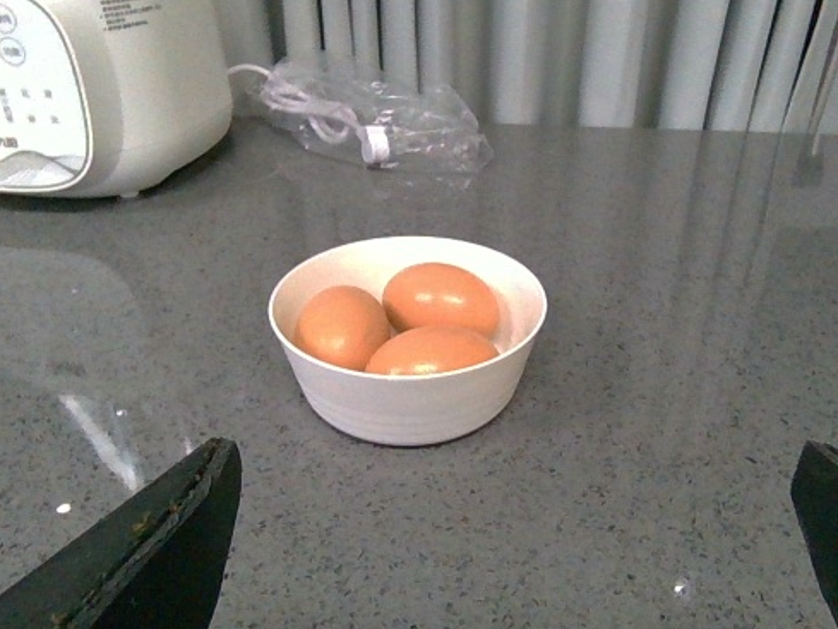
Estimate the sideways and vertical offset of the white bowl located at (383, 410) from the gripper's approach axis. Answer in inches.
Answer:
Left: 1.3in / down: 3.7in
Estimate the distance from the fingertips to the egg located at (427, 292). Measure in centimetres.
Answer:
Approximately 21.9cm
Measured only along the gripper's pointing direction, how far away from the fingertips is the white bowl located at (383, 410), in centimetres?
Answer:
Approximately 12.8cm
